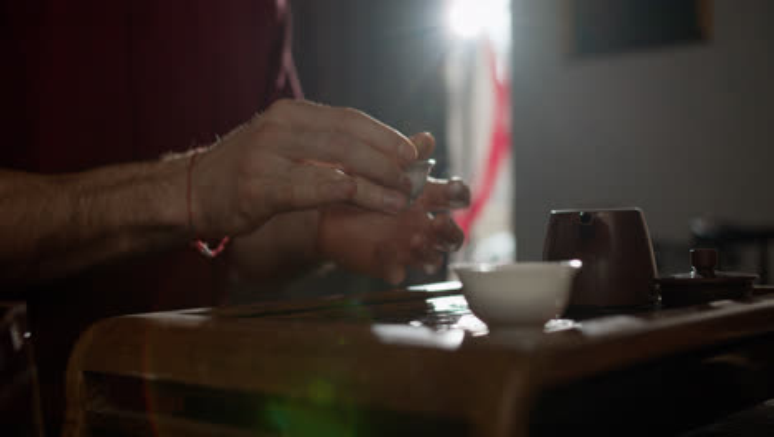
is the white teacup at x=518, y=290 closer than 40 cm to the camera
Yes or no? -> No.
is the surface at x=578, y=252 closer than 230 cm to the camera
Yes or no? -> Yes.
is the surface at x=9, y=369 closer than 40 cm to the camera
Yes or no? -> No.
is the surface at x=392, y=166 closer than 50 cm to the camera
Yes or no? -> No.
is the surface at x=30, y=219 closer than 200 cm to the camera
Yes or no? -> Yes.
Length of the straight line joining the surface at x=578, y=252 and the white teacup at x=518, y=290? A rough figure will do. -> 20 cm.
